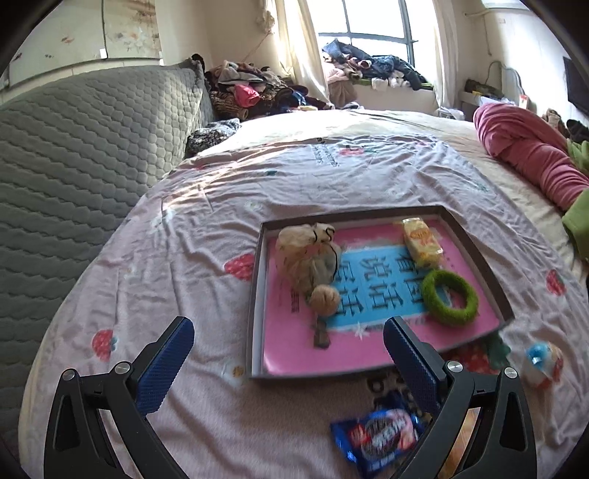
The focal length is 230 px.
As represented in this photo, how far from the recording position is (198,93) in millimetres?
1081

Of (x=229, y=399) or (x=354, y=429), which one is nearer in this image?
(x=354, y=429)

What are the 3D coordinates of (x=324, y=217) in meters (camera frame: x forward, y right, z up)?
(0.345, 0.045, 0.033)

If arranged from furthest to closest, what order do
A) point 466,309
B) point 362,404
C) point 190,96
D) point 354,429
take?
point 190,96 → point 466,309 → point 362,404 → point 354,429

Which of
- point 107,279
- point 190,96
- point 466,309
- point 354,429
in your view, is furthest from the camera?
point 190,96

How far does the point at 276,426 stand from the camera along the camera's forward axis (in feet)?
0.514

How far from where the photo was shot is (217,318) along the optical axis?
258 mm

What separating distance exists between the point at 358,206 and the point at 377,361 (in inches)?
10.11

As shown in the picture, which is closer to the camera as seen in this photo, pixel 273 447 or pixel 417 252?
pixel 273 447

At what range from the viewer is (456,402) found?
4.2cm

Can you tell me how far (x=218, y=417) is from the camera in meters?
0.161

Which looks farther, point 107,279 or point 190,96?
point 190,96

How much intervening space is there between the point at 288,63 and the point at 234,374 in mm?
2544

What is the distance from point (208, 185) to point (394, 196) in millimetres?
436

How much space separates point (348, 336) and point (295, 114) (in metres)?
1.387

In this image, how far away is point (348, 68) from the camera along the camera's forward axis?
77.85 inches

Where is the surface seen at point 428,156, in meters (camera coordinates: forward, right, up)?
(0.540, 0.382, 0.243)

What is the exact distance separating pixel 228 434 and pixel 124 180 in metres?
0.760

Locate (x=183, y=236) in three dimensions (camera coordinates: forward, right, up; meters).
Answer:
(0.388, -0.205, 0.007)

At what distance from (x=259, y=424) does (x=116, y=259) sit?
40.6cm

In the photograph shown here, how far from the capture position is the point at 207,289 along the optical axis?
294mm

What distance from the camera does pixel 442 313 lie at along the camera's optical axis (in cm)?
20.1

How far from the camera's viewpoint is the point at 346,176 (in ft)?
1.530
